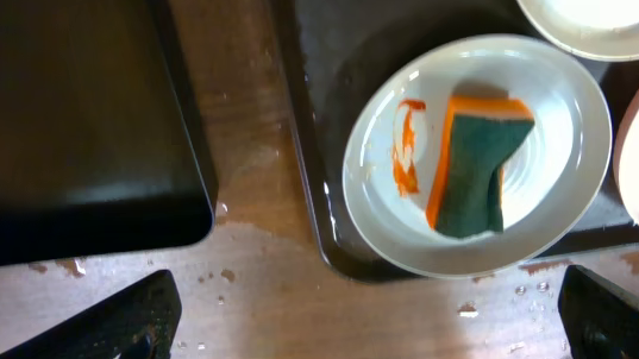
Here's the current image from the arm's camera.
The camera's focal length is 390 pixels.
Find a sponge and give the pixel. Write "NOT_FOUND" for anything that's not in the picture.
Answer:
[473, 164]
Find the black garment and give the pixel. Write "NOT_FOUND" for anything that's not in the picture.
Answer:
NOT_FOUND
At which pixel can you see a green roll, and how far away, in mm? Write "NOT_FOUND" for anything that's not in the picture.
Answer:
NOT_FOUND
